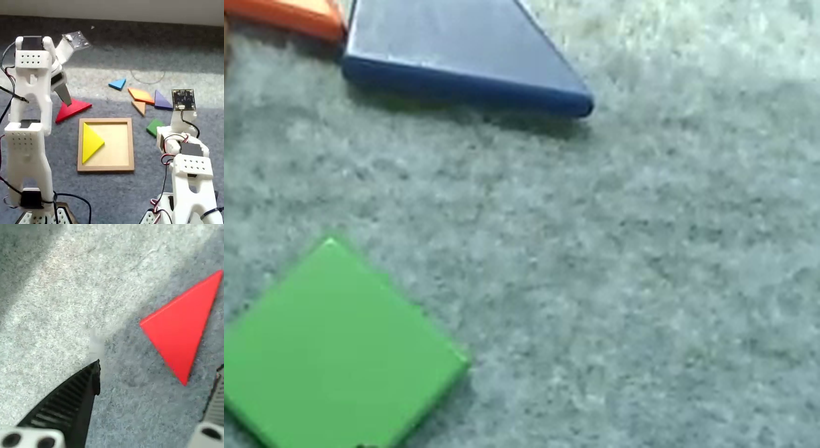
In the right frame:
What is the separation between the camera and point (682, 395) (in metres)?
0.170

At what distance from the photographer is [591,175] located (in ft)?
0.585

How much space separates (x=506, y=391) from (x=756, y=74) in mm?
82

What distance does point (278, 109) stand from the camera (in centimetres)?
17.3

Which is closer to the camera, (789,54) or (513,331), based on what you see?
(513,331)

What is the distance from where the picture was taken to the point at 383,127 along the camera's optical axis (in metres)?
0.175

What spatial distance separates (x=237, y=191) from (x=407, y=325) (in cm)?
4.4

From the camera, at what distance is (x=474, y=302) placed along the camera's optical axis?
0.554 ft

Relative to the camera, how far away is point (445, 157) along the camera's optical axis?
0.175 m

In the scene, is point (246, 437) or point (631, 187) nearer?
point (246, 437)

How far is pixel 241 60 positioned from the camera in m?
0.174

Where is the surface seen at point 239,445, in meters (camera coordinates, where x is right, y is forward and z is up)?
(-0.051, 0.156, -0.040)

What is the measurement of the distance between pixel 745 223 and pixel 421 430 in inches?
2.96

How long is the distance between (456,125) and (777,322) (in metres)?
0.073

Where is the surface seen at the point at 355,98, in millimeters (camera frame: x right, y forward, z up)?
(-33, 176, 25)

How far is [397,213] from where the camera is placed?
0.562ft

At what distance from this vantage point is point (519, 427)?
0.539ft

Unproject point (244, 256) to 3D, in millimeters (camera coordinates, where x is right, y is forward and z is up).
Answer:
(-52, 165, -6)

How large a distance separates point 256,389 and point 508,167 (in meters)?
0.064

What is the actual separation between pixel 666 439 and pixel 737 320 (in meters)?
0.027
